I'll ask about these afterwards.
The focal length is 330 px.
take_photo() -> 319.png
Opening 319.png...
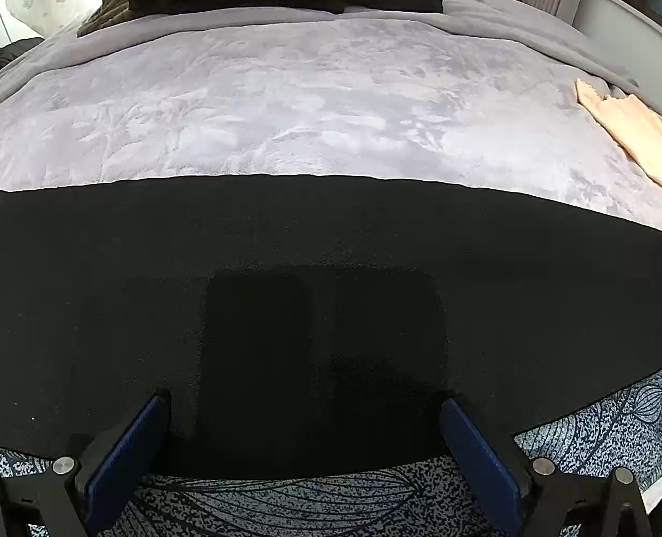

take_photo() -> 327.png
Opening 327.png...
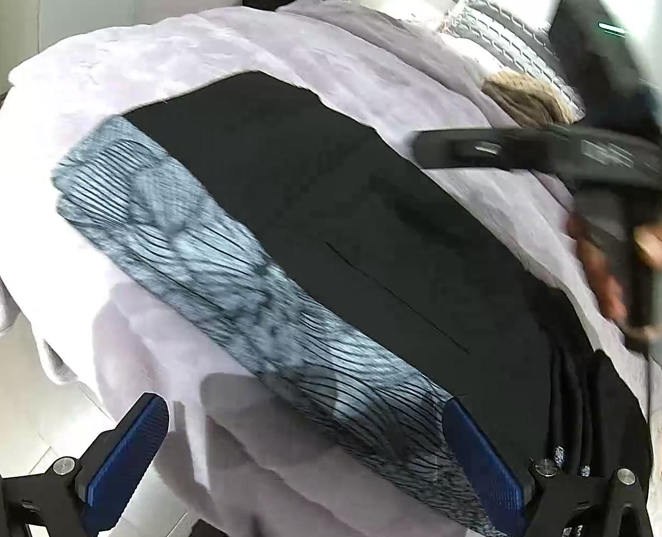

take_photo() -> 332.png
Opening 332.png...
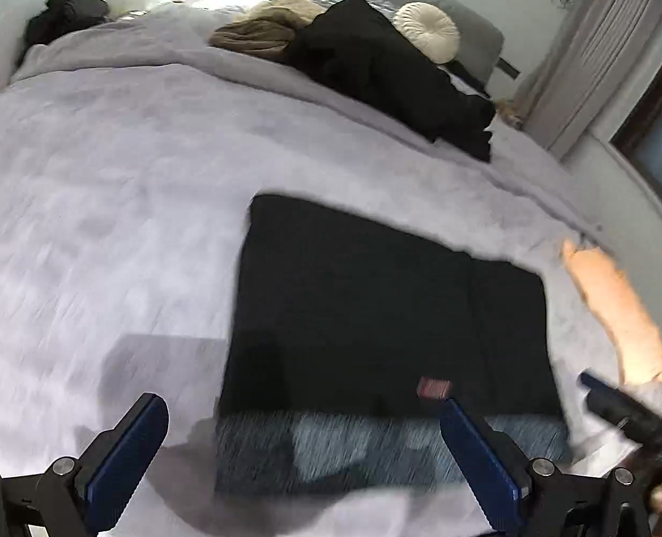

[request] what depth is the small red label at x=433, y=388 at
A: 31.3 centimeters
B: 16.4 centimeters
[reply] B
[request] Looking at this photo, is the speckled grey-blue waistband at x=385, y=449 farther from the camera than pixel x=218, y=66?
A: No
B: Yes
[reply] A
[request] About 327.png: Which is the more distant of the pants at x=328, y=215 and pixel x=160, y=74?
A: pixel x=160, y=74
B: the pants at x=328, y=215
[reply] A
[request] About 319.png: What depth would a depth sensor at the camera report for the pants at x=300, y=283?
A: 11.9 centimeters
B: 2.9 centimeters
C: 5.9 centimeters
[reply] A
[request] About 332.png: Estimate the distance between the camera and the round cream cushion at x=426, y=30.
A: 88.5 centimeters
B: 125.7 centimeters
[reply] B
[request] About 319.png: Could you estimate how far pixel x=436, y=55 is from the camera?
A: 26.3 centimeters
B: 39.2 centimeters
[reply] A
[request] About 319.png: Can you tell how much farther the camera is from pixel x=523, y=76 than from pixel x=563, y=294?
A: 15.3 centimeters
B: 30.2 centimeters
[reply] A
